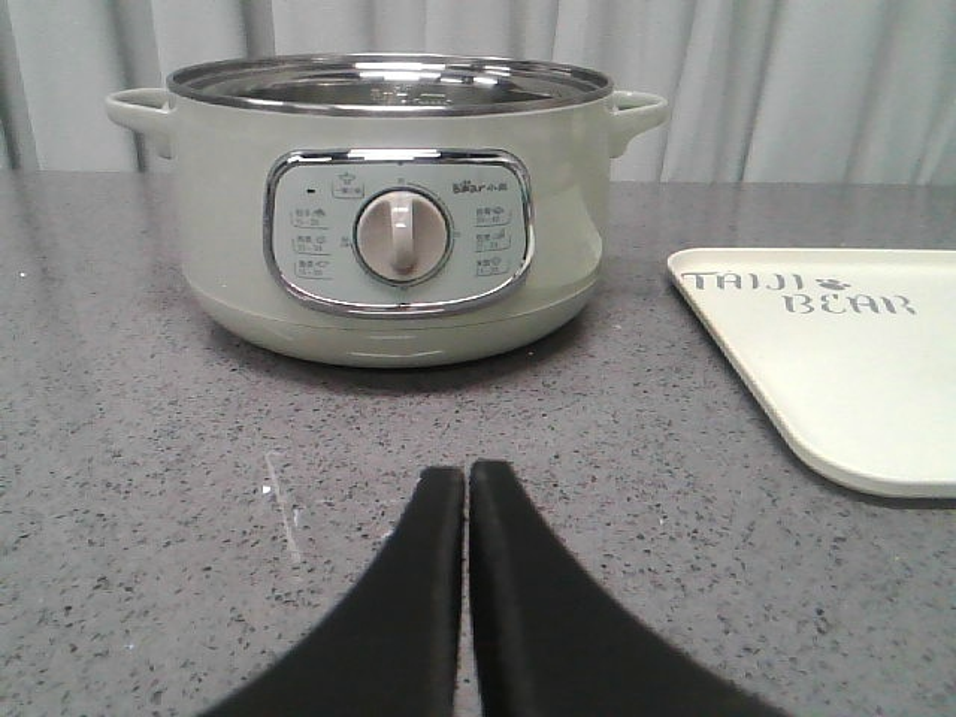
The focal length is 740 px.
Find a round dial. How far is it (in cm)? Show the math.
Pixel: (399, 230)
Endpoints: (356, 236), (447, 236)
Apparent size = 447 - 356 = 91 px
Real size ~ 3.9 cm
Depth = focal length * real size / apparent size = 740 * 3.9 / 91 = 31.7 cm
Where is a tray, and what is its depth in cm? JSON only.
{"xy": [838, 336], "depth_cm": 42.1}
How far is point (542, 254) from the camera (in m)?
0.354
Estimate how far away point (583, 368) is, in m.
0.392
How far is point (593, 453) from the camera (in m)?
0.321
